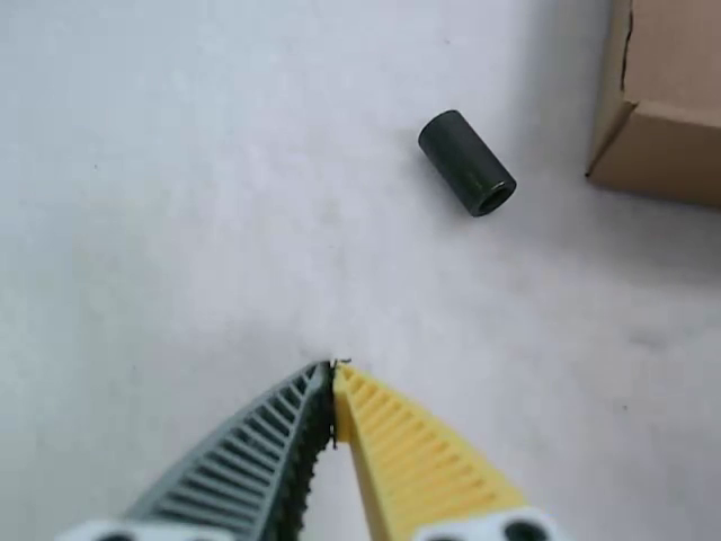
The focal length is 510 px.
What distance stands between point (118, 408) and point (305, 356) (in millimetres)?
63

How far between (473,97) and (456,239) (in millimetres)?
61

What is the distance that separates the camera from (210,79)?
215 millimetres

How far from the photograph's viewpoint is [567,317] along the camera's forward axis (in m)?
0.17

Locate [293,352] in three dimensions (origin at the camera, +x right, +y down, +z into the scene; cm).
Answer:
(-2.3, 2.7, 17.0)

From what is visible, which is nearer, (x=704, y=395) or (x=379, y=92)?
(x=704, y=395)

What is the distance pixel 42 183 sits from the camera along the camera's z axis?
0.662 ft

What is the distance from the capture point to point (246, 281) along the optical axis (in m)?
0.18

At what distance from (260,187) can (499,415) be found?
4.59 inches

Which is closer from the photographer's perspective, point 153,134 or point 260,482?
point 260,482

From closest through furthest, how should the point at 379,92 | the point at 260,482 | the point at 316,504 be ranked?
the point at 260,482 < the point at 316,504 < the point at 379,92

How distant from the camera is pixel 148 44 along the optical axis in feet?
0.74

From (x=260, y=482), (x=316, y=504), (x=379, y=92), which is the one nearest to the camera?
(x=260, y=482)

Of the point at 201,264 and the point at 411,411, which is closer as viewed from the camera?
the point at 411,411

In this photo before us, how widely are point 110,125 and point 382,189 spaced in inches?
4.58

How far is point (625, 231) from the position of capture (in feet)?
0.57

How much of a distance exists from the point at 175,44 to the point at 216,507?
0.677 ft

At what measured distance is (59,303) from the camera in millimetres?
181

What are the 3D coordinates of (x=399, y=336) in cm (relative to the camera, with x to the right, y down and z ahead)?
(1.3, 2.2, 16.9)

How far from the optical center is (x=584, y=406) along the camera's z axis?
0.16 meters

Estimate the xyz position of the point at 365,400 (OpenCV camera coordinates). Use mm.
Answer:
(1, 29, 114)

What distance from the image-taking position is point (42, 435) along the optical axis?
0.17 meters

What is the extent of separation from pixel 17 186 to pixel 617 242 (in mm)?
226
